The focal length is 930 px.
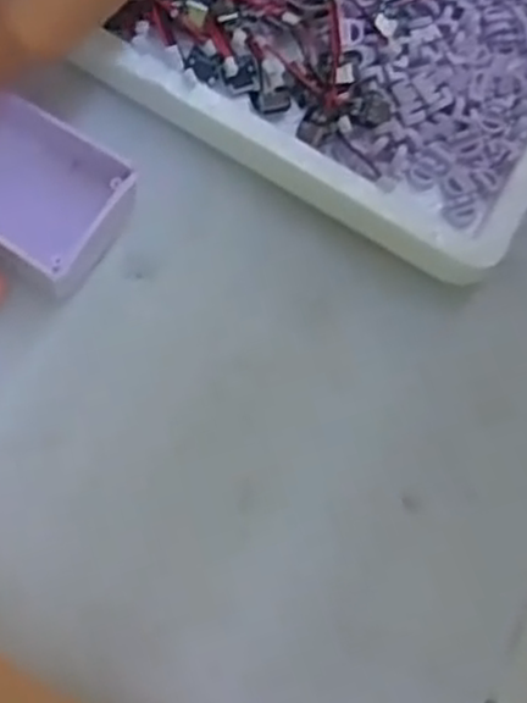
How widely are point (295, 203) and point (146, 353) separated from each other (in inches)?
2.76

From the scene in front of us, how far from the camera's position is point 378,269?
29.8 centimetres

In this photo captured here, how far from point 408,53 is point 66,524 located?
7.22 inches

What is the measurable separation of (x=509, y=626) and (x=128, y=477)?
111 mm

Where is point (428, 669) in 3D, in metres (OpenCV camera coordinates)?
(0.042, 0.084, 0.269)

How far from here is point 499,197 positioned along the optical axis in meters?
0.29

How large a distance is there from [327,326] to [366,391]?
0.02 metres

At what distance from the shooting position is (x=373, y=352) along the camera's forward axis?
29.1cm

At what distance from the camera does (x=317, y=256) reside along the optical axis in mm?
297

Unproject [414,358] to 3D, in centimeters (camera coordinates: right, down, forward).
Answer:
(4.4, 0.1, 29.2)

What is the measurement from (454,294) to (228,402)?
7.8cm

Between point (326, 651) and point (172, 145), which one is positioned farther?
point (172, 145)

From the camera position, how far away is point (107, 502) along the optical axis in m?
0.27

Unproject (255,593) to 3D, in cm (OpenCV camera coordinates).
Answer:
(-0.3, 6.6, 26.8)

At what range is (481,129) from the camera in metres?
0.30

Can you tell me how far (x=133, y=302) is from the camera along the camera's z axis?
0.28m

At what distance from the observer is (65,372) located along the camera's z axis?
0.28 metres

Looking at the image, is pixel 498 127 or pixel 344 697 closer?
pixel 344 697

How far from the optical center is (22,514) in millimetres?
258

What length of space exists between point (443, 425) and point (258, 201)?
0.09m
